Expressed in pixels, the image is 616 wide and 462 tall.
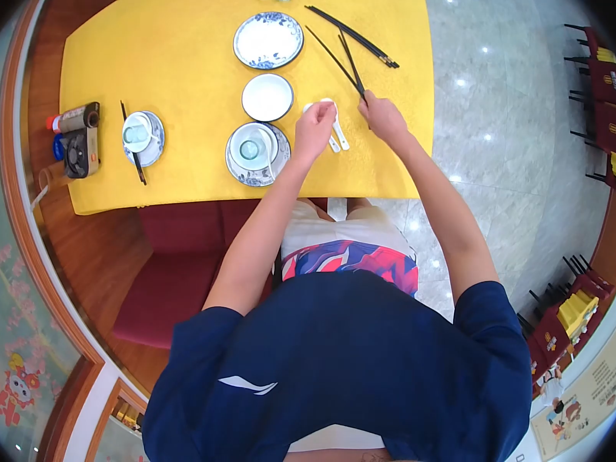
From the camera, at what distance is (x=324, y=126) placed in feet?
1.308

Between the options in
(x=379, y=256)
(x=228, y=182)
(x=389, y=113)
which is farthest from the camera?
(x=228, y=182)

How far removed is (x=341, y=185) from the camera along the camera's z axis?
590 mm

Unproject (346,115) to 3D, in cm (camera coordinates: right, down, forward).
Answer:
(9.3, -27.7, 51.6)

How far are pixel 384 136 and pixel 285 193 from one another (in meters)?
0.225

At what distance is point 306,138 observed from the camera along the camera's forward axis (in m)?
0.400

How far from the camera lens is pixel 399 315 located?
0.260 meters

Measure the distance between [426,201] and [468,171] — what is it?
4.153ft

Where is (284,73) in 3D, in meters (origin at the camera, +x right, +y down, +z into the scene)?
(-0.053, -0.375, 0.468)

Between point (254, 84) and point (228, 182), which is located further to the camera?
point (228, 182)

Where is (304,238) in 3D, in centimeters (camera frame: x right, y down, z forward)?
(-1.0, 2.0, 62.9)

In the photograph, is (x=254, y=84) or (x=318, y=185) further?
(x=318, y=185)

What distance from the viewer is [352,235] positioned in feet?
1.902

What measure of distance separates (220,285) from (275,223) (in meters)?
0.135

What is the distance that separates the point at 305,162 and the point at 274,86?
8.36 inches

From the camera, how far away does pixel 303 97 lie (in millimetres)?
501

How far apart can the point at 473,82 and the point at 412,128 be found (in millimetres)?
1164

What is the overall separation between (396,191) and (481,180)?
1.219m

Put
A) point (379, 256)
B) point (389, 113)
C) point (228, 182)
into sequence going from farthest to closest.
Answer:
point (228, 182), point (379, 256), point (389, 113)

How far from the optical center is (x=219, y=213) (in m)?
0.989

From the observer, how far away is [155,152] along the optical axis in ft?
1.734

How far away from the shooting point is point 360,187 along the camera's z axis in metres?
0.595

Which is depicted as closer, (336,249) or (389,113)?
(389,113)
